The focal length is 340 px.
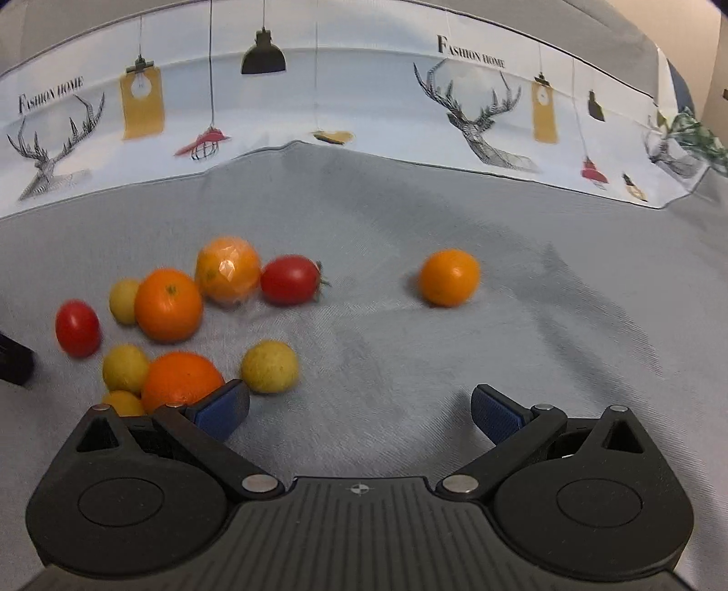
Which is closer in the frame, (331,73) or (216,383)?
(216,383)

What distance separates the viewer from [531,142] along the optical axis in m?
0.449

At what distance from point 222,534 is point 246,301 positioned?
14.7 cm

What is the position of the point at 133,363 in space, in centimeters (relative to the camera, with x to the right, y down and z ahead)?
(-10.1, 2.6, 12.4)

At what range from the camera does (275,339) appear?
0.529 ft

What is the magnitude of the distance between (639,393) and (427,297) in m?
0.149

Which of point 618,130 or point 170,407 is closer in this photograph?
point 170,407

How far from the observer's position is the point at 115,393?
115 millimetres

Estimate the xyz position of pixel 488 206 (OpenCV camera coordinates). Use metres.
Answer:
(0.117, -0.092, 0.292)

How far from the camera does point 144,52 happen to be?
269 mm

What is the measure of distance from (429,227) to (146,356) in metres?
0.203

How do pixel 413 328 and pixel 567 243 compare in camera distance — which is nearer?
pixel 413 328

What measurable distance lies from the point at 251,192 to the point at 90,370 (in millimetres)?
180

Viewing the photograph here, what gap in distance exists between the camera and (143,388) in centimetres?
11.8

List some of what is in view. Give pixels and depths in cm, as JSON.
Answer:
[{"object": "orange", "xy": [182, 380], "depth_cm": 11.8}, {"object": "grey cloth", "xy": [410, 346], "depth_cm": 16.8}]

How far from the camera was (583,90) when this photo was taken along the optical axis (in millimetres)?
441

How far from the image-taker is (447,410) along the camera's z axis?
5.61 inches

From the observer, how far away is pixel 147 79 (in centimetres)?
29.2
